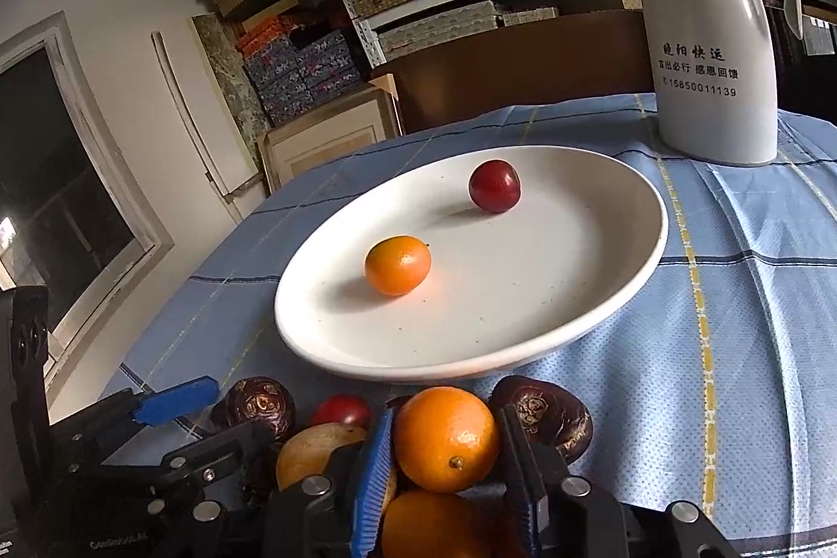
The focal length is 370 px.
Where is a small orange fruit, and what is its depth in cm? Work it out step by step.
Pixel: (396, 263)
Edges: (374, 287), (420, 241)
Size in pixels = √((420 - 374)² + (287 - 241)²) = 65 px
Physical size ≈ 4.0 cm
Distance = focal length · physical size / size in pixels = 370 · 4.0 / 65 = 22.8 cm
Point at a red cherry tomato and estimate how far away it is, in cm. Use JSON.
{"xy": [342, 408], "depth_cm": 16.3}
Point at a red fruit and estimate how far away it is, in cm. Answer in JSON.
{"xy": [493, 184], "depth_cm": 25.7}
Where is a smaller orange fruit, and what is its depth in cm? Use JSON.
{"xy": [436, 545], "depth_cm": 9.8}
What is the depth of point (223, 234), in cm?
125.4
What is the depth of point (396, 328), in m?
0.22
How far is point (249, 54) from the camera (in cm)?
110.3
